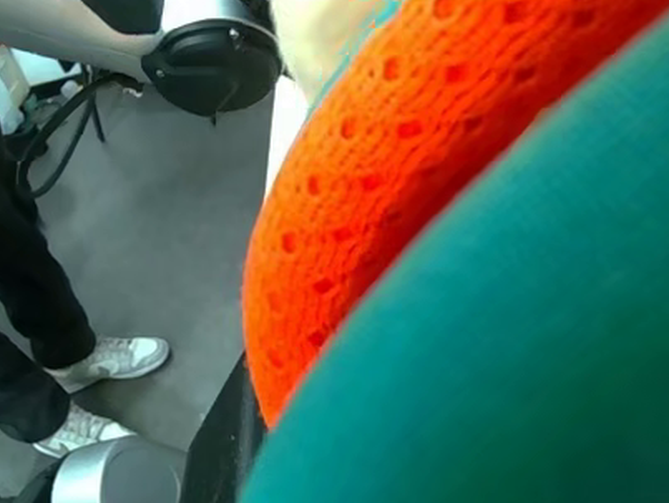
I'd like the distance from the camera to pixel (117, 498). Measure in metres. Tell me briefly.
From the viewpoint of this photo, pixel (117, 498) is 0.365 m away.
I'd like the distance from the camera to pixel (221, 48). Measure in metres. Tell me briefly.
From the viewpoint of this photo, pixel (221, 48) is 0.306 m away.
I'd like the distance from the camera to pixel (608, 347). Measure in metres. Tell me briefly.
From the viewpoint of this photo, pixel (608, 347) is 0.048 m away.
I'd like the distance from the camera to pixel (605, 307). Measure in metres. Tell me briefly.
From the viewpoint of this photo, pixel (605, 307) is 0.047 m away.
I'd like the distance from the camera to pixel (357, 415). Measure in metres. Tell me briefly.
From the viewpoint of this photo, pixel (357, 415) is 0.047 m away.
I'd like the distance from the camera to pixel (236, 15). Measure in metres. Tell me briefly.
From the viewpoint of this photo, pixel (236, 15) is 0.302 m away.
